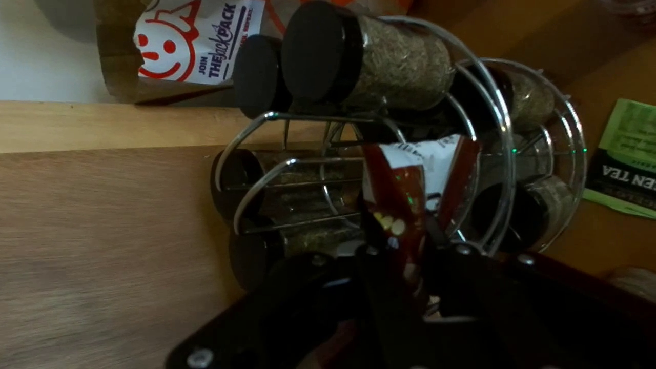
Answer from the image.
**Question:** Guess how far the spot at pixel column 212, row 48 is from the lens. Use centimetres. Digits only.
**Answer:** 28.4

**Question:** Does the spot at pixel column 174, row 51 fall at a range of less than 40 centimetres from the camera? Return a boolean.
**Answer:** true

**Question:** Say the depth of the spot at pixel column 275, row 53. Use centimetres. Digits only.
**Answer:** 19.2

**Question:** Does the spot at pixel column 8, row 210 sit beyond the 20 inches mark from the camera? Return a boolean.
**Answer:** false

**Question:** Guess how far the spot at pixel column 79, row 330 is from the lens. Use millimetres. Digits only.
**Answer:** 210

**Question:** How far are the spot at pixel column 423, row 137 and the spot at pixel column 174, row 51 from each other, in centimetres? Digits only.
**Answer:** 18.8

